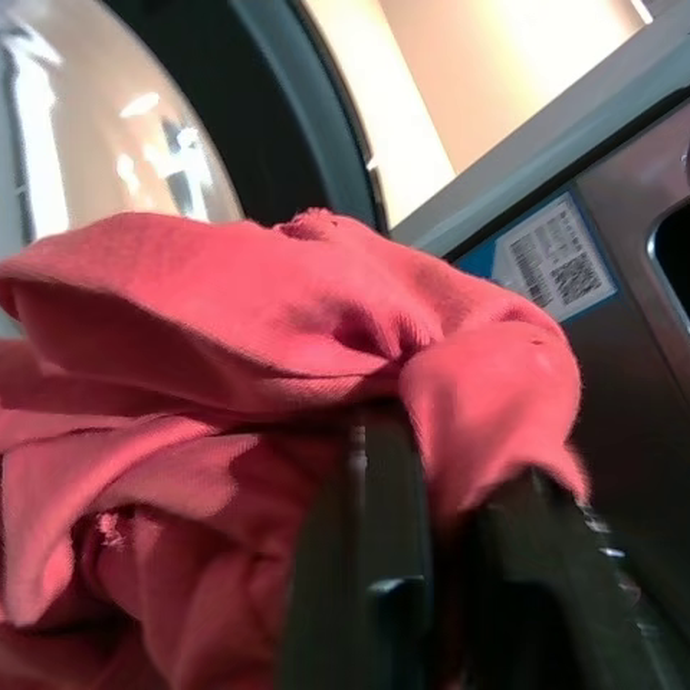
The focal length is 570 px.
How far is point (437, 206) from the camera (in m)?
0.282
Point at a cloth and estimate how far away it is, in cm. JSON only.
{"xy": [263, 329], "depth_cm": 10.6}
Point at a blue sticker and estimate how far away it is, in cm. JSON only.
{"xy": [546, 258], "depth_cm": 26.3}
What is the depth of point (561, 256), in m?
0.258
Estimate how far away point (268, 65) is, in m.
0.197
